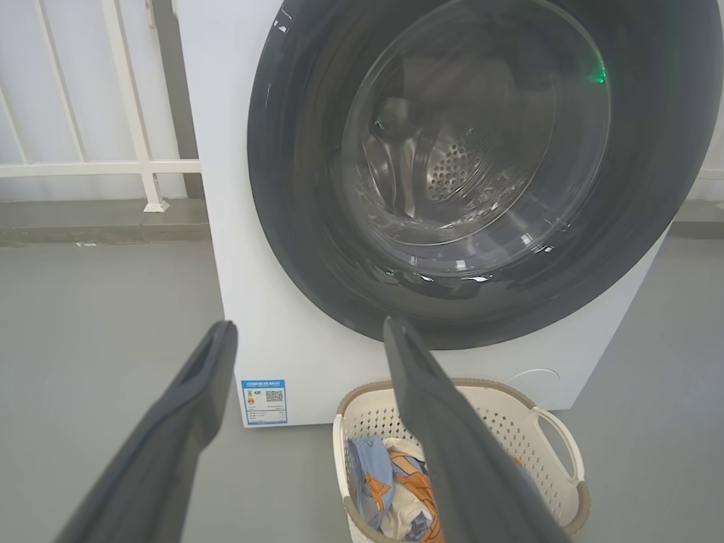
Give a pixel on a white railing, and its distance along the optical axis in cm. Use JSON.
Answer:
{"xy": [13, 170], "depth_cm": 101.1}

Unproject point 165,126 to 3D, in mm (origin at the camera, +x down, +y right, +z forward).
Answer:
(-445, -600, 1062)

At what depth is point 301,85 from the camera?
0.33m

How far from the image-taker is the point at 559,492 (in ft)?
1.59

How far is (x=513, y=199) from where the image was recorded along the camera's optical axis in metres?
0.50

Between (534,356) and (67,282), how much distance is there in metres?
1.16

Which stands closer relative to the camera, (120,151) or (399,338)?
(399,338)

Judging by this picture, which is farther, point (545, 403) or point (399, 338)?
point (545, 403)

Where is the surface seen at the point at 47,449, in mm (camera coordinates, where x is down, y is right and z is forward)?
(295, -514, 546)

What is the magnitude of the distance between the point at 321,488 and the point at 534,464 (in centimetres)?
30.1

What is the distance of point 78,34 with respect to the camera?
0.88 meters

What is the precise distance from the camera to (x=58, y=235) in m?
1.08

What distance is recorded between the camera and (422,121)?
0.43 m

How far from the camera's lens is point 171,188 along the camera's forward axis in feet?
3.92

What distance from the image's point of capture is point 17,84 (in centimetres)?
90.1

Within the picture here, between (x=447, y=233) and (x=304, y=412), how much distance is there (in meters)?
0.36

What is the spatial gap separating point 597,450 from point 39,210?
1630mm

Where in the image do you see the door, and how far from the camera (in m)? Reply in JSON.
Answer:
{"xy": [306, 249], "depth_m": 0.412}
